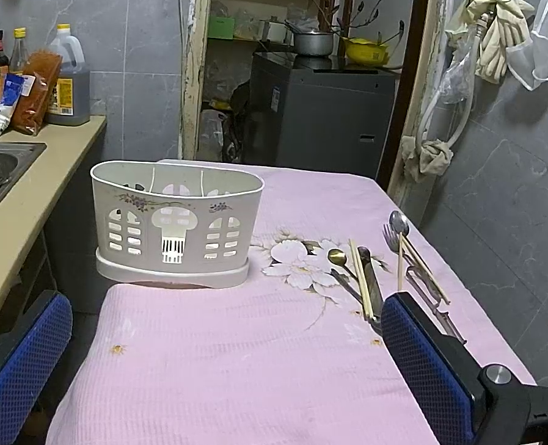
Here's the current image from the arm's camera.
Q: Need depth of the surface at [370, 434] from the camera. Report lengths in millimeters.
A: About 293 mm
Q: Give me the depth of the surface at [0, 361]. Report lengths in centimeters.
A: About 6.6 cm
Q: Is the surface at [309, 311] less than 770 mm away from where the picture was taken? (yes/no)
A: Yes
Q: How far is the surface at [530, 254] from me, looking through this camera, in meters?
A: About 0.810 m
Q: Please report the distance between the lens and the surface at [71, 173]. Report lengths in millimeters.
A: About 618 mm
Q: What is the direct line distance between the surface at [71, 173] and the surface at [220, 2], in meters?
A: About 1.778 m
